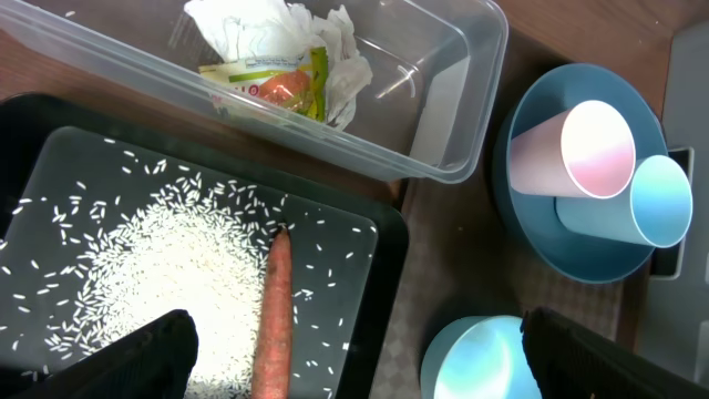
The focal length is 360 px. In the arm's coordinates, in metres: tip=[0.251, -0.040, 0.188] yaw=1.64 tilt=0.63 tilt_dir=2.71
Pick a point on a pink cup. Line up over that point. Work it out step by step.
Pink cup: pixel (592, 155)
Spot straight below the gripper: (274, 265)
Error right in the picture ≈ 0.252 m
Error up in the picture ≈ 0.091 m
Picture right, in the arm's axes = (cos(yaw), sin(yaw)) = (cos(1.64), sin(1.64)) = (-0.069, 0.998)
Picture up, in the arm's axes = (-sin(yaw), cos(yaw)) = (-0.998, -0.069)
Move = error right × picture right + error up × picture up = 0.252 × (-0.069, 0.998) + 0.091 × (-0.998, -0.069) = (-0.108, 0.245) m
New position = tip + move = (0.251, -0.040) + (-0.108, 0.245) = (0.143, 0.205) m
Length of the move = √((-0.108)² + 0.245²) = 0.268 m
Lined up to begin with (within 0.02 m)? 0.268 ≥ 0.02, so no
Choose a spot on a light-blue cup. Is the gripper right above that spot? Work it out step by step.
Light-blue cup: pixel (644, 217)
Spot straight below the gripper: (274, 265)
Error right in the picture ≈ 0.312 m
Error up in the picture ≈ 0.041 m
Picture right, in the arm's axes = (cos(yaw), sin(yaw)) = (cos(1.64), sin(1.64)) = (-0.069, 0.998)
Picture up, in the arm's axes = (-sin(yaw), cos(yaw)) = (-0.998, -0.069)
Move = error right × picture right + error up × picture up = 0.312 × (-0.069, 0.998) + 0.041 × (-0.998, -0.069) = (-0.062, 0.309) m
New position = tip + move = (0.251, -0.040) + (-0.062, 0.309) = (0.189, 0.269) m
Length of the move = √((-0.062)² + 0.309²) = 0.315 m
Lined up (within 0.02 m)? 0.315 ≥ 0.02, so no
